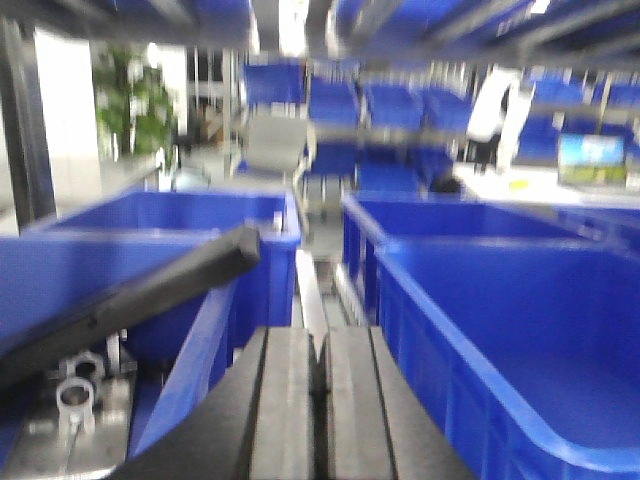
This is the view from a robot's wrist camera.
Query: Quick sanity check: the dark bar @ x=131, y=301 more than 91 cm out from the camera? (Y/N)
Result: N.
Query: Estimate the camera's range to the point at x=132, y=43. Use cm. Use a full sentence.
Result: The distance from the camera to the point at x=132, y=43 is 83.8 cm.
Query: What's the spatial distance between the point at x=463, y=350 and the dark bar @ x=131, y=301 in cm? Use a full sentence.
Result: The distance from the point at x=463, y=350 to the dark bar @ x=131, y=301 is 31.2 cm.
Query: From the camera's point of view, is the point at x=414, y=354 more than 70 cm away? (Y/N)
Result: N.
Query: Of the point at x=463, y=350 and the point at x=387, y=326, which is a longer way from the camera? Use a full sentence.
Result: Comparing the point at x=387, y=326 and the point at x=463, y=350, the more distant object is the point at x=387, y=326.
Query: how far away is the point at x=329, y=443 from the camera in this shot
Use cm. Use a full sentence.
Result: Looking through the camera, the point at x=329, y=443 is about 7.8 cm away.
